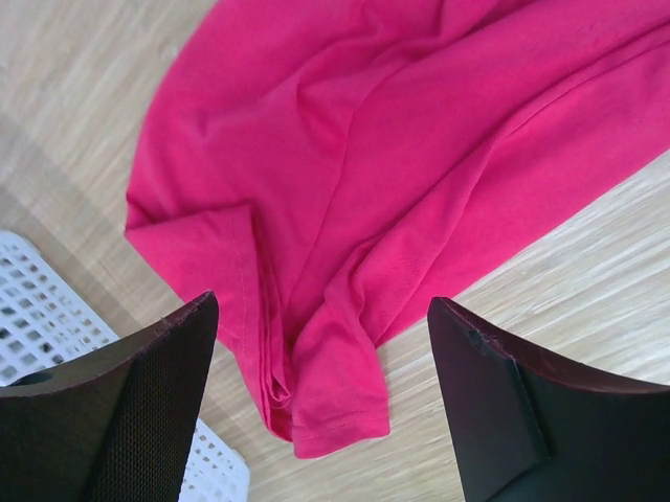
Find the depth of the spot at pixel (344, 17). 0.198 metres
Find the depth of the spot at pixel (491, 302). 0.246 metres
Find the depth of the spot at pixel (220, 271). 0.259 metres
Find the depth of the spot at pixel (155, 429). 0.094 metres
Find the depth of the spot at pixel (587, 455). 0.061 metres
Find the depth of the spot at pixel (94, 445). 0.069 metres
